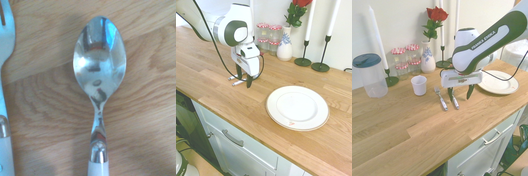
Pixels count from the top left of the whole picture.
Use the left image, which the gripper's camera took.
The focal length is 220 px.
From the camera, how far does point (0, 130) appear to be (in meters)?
0.141

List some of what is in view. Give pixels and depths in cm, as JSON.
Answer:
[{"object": "metal spoon", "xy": [100, 58], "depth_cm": 13.6}]

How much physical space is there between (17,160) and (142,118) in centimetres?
9.1

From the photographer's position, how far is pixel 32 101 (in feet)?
0.504

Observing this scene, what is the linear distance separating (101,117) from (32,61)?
6.2 centimetres

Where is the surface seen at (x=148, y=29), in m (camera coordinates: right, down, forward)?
(0.041, -0.040, 0.154)

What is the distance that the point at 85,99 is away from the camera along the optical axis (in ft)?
0.505

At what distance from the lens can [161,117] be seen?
0.504 feet

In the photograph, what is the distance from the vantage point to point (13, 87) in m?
0.154

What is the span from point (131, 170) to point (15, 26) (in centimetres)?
12.7

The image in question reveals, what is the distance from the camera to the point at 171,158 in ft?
0.505

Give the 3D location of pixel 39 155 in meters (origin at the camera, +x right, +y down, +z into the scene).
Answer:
(-0.033, 0.046, 0.154)

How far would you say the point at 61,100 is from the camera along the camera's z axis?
0.505 ft

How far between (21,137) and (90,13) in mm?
98

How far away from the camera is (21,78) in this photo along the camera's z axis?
154 mm
